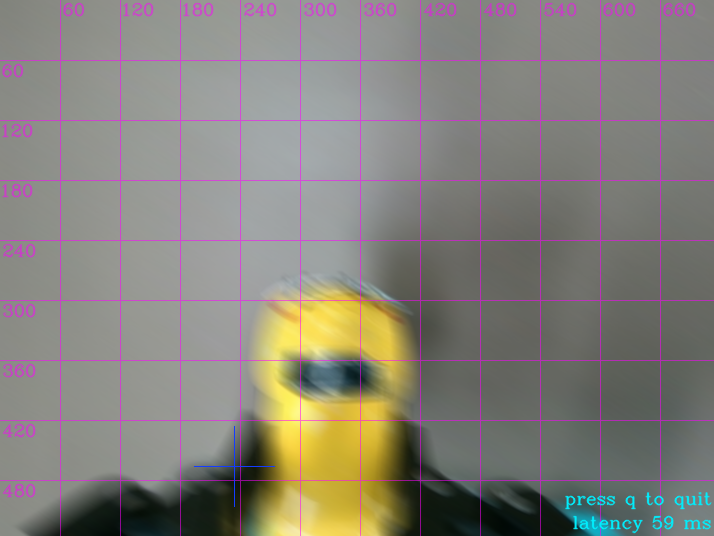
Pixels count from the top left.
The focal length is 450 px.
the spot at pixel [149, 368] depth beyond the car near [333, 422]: 9 in
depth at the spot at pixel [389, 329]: 6 in
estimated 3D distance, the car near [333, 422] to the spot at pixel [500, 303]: 9 in
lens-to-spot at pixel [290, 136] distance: 12 in
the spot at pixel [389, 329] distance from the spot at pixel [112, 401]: 12 in
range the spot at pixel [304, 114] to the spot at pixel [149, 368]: 9 in
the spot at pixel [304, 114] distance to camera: 12 in
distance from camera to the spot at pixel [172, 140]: 12 in
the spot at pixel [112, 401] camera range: 14 in
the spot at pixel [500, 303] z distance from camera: 13 in
